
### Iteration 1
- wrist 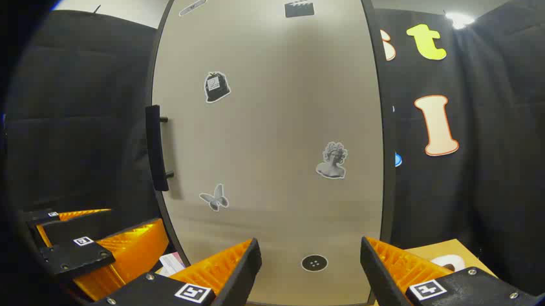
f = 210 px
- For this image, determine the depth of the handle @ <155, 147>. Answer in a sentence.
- I'd say 27.9 cm.
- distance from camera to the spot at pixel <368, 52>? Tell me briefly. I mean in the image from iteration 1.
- Approximately 21.9 cm.

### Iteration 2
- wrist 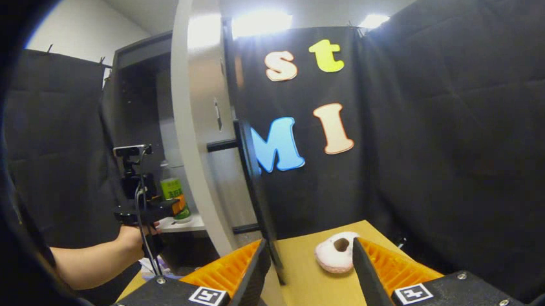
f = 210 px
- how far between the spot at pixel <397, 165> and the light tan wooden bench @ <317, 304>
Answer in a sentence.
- The distance is about 82.8 cm.

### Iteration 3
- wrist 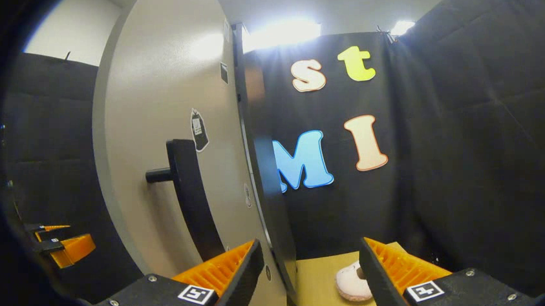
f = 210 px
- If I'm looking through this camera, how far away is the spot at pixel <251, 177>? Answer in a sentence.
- It's about 43.2 cm away.
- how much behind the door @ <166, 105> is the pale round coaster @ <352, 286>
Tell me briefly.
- 25.9 cm farther.
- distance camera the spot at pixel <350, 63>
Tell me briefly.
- Somewhere near 105.4 cm.
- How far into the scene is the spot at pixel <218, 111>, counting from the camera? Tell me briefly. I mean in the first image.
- Estimated at 27.7 cm.

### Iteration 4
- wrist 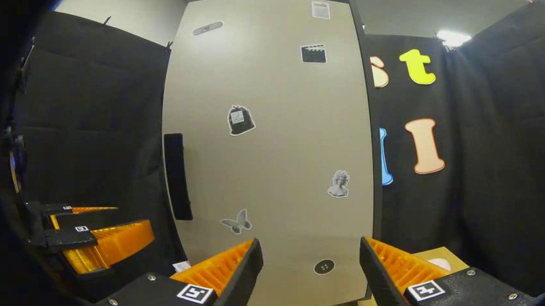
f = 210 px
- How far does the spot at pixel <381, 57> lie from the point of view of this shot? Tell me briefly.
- 96.9 cm.
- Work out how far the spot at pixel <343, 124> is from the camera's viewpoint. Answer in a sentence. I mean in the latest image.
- It's 31.6 cm away.
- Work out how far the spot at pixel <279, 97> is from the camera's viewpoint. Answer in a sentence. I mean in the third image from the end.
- Its depth is about 112.5 cm.

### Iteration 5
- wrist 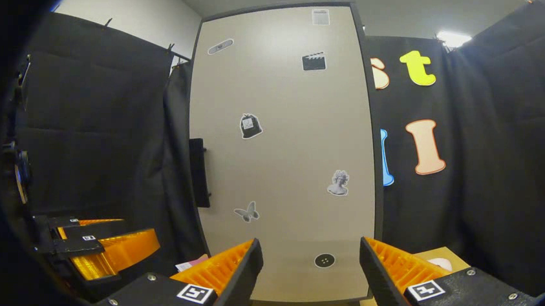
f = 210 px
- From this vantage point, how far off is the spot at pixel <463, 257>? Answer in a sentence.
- The spot at pixel <463, 257> sits about 56.4 cm away.
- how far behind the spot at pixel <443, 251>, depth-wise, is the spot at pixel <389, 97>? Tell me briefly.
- By about 36.1 cm.
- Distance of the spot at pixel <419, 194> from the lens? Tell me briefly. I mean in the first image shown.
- Maybe 76.4 cm.
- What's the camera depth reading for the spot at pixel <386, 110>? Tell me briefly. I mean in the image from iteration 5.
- Approximately 90.1 cm.
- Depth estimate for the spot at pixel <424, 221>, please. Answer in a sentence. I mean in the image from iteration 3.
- It's roughly 73.5 cm from the lens.
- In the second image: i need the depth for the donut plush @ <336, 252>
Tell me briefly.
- Looks like 58.3 cm.
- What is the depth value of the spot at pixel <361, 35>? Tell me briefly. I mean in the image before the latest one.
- Maybe 32.2 cm.
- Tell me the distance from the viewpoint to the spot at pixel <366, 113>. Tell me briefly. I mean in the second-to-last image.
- About 32.1 cm.
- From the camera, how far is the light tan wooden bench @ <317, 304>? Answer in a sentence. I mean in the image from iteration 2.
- I'd estimate 44.6 cm.
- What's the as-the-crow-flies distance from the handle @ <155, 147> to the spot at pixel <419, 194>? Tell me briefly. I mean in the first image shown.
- 101.0 cm or so.
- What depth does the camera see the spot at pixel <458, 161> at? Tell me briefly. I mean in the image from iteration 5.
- Roughly 70.3 cm from the viewpoint.
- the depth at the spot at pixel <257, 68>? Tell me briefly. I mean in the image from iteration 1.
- Maybe 25.7 cm.
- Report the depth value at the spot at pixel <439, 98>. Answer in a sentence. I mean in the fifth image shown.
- That's 80.2 cm.
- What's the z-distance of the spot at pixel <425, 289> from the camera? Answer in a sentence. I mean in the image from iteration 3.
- The spot at pixel <425, 289> sits about 5.2 cm away.
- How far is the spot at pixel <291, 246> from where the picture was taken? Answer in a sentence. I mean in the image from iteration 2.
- The spot at pixel <291, 246> sits about 81.2 cm away.
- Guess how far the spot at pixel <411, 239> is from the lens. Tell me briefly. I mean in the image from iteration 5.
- 72.2 cm or so.
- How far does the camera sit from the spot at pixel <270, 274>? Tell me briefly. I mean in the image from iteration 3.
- Around 37.0 cm.
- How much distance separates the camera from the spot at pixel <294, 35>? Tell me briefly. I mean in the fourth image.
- 30.6 cm from the camera.
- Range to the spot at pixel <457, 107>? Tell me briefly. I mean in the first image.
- Approximately 61.0 cm.
